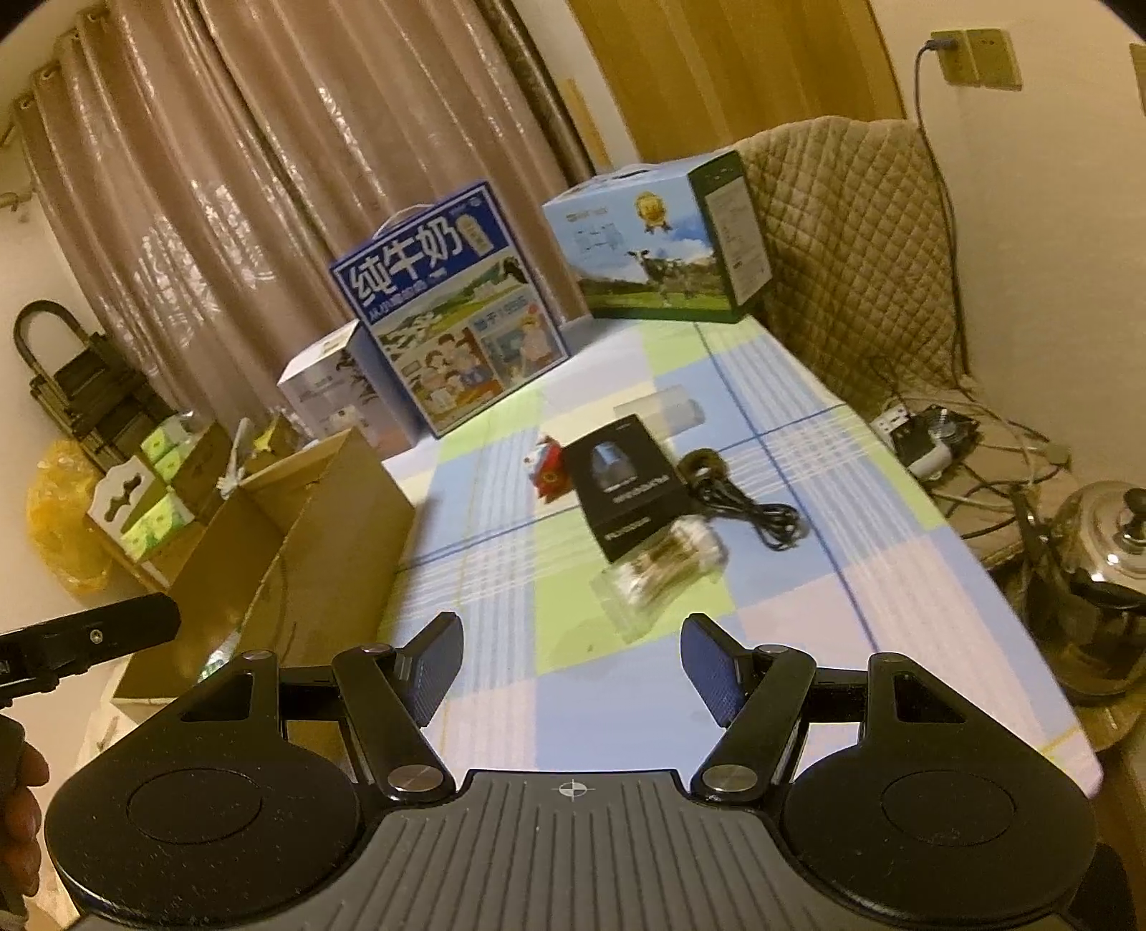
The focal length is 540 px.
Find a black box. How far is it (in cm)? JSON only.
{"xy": [630, 489], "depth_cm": 41.4}
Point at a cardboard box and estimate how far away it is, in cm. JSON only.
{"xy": [666, 240], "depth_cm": 61.1}
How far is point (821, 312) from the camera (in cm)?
77.3
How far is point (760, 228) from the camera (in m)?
0.621
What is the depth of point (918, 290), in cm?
75.1
